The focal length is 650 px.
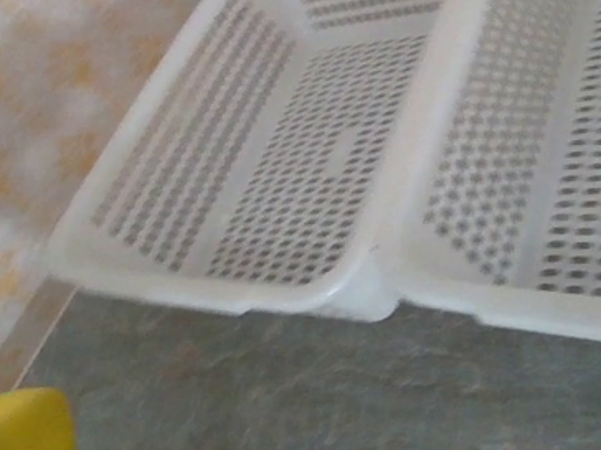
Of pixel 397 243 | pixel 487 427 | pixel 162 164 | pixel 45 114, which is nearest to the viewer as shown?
pixel 397 243

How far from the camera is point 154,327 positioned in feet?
1.740

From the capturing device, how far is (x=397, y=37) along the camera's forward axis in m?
0.559

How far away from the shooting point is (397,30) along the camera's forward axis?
560 mm

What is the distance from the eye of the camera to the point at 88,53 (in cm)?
69.4

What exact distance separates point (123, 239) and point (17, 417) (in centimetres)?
41.9

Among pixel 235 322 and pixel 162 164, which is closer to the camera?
pixel 235 322

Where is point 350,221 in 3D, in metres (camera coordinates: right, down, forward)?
(0.037, -0.003, 0.468)

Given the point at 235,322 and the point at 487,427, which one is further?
the point at 235,322

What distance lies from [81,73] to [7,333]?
0.266m

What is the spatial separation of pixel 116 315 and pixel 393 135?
32.3 cm

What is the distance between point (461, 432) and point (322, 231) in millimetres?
183

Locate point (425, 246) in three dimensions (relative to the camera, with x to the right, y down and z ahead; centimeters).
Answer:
(6.2, 1.0, 31.5)

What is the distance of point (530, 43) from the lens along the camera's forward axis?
401 millimetres

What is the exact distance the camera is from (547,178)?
0.388m

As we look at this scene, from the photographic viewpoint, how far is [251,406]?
0.435 m

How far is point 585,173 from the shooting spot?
379 millimetres

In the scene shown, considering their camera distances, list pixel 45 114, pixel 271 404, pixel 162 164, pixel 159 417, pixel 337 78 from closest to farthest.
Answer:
pixel 271 404 → pixel 159 417 → pixel 162 164 → pixel 337 78 → pixel 45 114

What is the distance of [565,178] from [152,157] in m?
0.310

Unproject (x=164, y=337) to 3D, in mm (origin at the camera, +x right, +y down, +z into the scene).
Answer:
(-102, 85, 518)

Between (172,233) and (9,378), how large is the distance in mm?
251

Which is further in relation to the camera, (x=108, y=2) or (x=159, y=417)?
(x=108, y=2)

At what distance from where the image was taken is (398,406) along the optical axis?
0.376 meters
